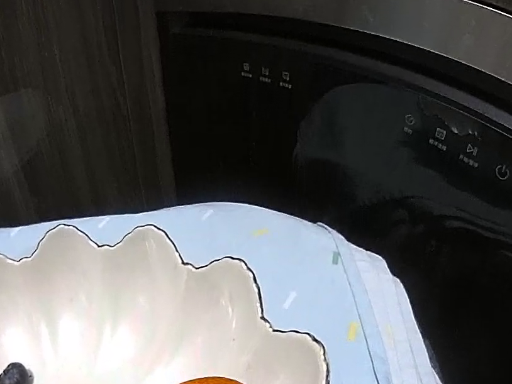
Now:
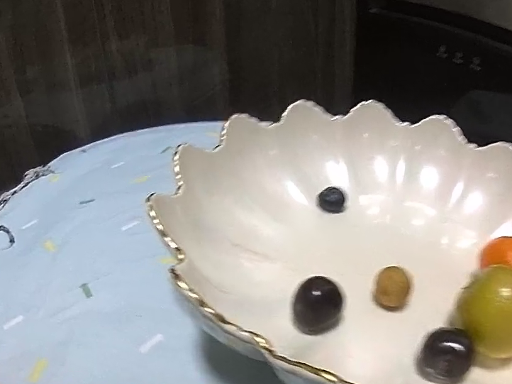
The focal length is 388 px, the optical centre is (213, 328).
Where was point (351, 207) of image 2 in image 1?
[38, 382]
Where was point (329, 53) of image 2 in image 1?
[138, 90]
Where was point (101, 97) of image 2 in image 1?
out of view
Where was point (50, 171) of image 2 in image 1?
out of view
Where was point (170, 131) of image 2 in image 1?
out of view
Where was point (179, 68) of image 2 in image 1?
out of view
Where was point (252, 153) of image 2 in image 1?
out of view
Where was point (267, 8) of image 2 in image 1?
[47, 62]
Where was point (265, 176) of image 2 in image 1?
out of view
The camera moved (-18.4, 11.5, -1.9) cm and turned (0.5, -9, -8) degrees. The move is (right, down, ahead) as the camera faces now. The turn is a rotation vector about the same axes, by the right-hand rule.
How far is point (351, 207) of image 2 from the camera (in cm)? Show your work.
Same point in image 1: (38, 382)
Lens distortion: too large to triangulate
Depth ≈ 26.9 cm
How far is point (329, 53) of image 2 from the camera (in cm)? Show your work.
Same point in image 1: (138, 90)
Lens distortion: too large to triangulate
Depth ≈ 52.6 cm
